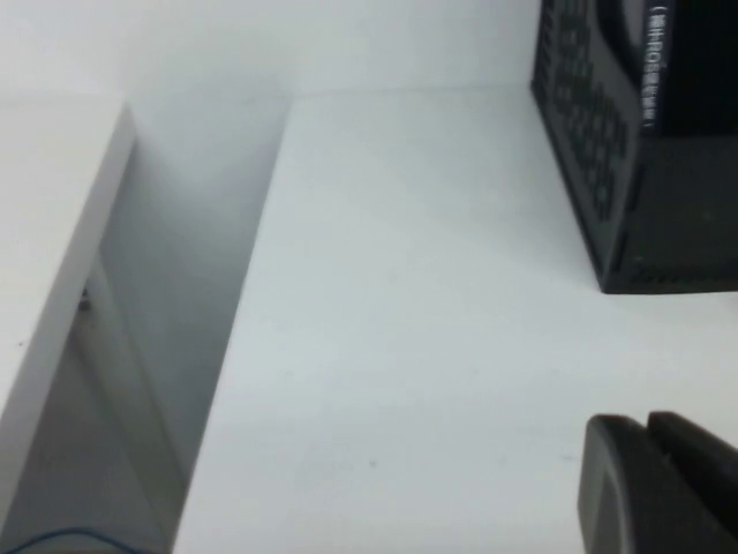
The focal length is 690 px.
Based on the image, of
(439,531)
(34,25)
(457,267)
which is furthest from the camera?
(34,25)

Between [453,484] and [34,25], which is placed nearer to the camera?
[453,484]

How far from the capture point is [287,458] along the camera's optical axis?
0.31 metres

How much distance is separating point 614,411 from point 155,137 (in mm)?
466

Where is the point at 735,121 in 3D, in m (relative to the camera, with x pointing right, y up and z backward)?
(0.169, 0.075, -0.320)

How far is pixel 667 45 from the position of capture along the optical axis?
314mm

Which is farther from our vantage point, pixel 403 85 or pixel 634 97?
pixel 403 85

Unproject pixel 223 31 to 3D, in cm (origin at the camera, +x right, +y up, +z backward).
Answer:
(-11.3, 20.3, -55.9)

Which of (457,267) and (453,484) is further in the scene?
(457,267)

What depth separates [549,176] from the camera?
47.7cm

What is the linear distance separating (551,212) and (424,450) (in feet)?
0.67

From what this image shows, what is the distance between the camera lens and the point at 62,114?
0.59m

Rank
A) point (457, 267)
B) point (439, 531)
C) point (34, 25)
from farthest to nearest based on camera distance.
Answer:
point (34, 25) > point (457, 267) > point (439, 531)

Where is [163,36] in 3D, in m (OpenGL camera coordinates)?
(-0.162, 0.201, -0.563)

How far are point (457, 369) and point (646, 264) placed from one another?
0.11 m

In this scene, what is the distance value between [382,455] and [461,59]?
0.37m

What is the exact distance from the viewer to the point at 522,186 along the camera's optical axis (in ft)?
1.54

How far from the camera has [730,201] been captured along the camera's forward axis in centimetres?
33.2

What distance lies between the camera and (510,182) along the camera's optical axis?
474 millimetres

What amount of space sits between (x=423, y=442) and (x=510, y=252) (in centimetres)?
15.0

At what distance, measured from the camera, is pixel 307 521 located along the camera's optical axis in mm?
285

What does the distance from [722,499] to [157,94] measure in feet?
1.92

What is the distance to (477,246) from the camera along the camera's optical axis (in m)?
0.42
